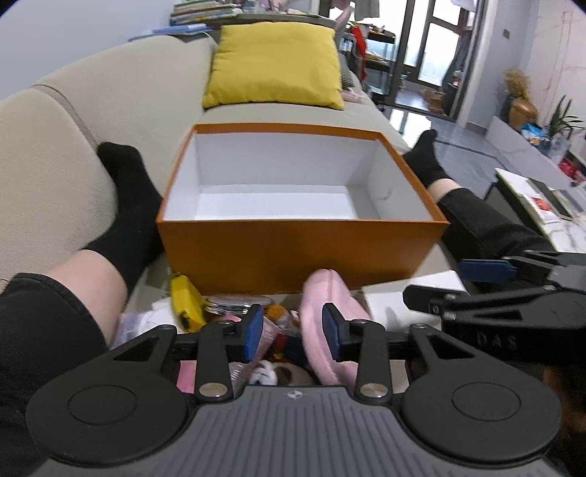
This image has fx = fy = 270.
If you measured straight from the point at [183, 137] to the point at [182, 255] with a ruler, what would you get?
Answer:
Just about 48.5 cm.
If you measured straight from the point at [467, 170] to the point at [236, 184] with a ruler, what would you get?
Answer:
Just about 183.0 cm.
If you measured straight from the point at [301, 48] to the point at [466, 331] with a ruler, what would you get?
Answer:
Just about 95.5 cm.
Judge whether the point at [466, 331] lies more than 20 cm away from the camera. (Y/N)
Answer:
N
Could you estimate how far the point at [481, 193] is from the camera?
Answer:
It's roughly 142.0 cm from the lens.
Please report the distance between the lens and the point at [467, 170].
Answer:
The point at [467, 170] sits about 162.0 cm away.
